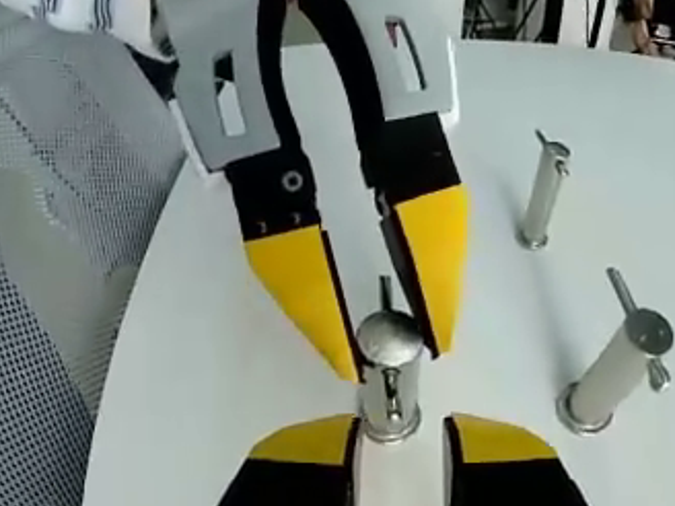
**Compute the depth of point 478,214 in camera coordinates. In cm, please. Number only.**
24.9

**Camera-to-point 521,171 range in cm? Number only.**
27.7

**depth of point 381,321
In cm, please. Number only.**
12.5

